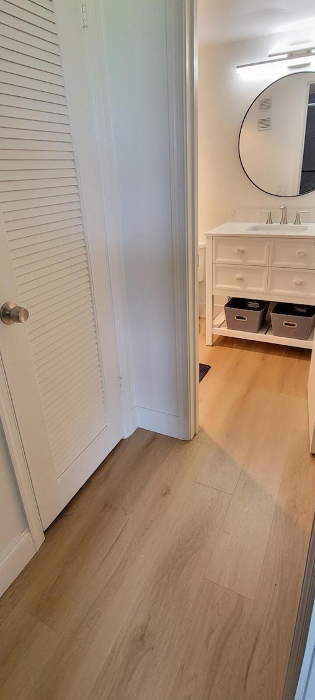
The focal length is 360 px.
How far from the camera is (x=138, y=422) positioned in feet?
6.39

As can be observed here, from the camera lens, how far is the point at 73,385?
1.41 metres

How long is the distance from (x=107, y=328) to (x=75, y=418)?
1.31 ft

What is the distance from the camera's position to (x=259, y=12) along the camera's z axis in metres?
1.85

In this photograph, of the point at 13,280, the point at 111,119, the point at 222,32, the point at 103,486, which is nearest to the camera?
the point at 13,280

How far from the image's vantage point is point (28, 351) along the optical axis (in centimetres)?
116

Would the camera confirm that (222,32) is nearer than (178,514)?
No

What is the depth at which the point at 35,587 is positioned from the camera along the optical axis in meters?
1.27

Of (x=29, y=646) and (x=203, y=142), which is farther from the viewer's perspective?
(x=203, y=142)

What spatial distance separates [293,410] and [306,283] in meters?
0.81

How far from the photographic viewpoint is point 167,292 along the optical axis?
154 cm

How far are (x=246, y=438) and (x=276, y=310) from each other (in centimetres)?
111

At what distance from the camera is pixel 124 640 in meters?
1.13

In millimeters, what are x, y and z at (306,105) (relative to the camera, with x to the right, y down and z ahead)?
(980, -1618, 2249)

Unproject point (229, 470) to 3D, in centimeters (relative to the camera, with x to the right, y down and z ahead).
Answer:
(32, 53, 166)

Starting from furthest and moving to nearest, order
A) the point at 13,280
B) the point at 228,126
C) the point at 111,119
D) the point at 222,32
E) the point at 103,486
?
the point at 228,126 → the point at 222,32 → the point at 103,486 → the point at 111,119 → the point at 13,280

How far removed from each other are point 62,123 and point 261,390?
1725mm

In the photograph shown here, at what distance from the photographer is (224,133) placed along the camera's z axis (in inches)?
101

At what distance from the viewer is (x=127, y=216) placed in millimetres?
1475

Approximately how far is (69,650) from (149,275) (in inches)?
50.6

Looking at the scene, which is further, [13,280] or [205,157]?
[205,157]

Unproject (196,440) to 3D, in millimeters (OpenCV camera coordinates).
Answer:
(198, 446, 1848)

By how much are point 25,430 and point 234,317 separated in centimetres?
180
